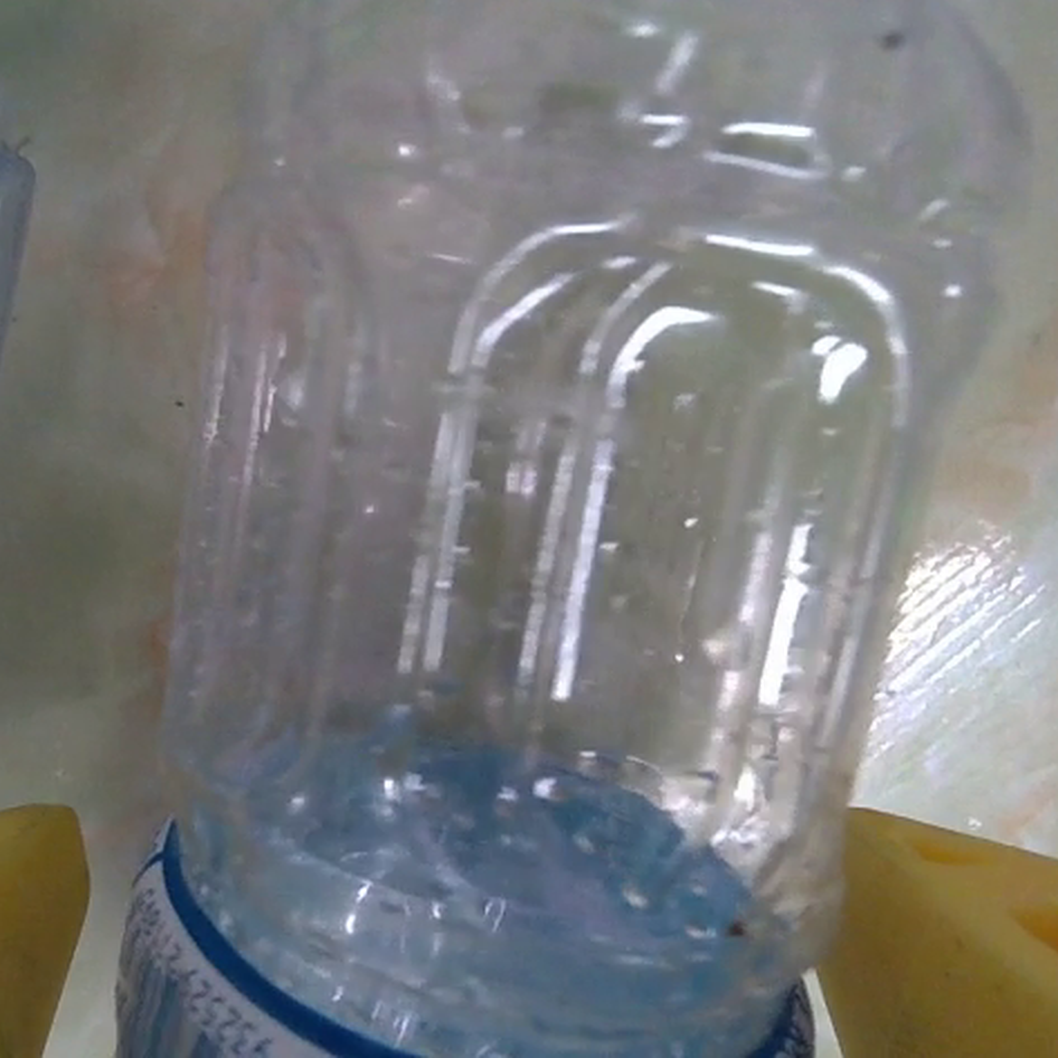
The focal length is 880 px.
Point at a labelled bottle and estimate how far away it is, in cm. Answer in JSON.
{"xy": [600, 276], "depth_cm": 10.4}
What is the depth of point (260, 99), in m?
0.102
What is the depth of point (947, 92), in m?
0.104
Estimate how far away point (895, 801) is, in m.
0.120
